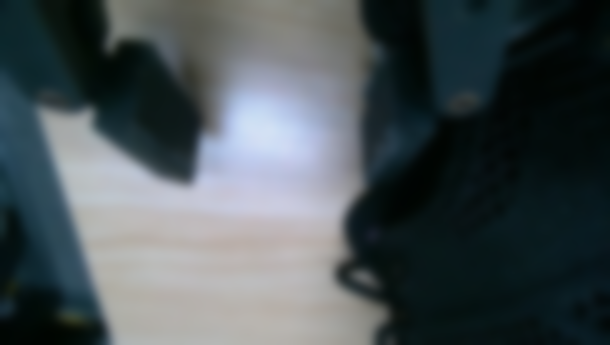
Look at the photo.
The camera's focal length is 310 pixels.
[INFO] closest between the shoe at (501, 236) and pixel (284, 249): The shoe at (501, 236).
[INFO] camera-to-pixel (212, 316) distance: 6 in.
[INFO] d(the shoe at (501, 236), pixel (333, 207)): 3 in.
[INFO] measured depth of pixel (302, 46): 4 in.
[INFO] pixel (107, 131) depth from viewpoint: 3 in.
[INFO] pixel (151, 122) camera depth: 3 in.
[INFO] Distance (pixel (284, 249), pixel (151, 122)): 3 in.
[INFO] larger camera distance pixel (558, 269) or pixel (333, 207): Pixel (333, 207).
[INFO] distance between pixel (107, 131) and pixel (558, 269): 4 in.
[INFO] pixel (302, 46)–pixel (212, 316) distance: 5 in.
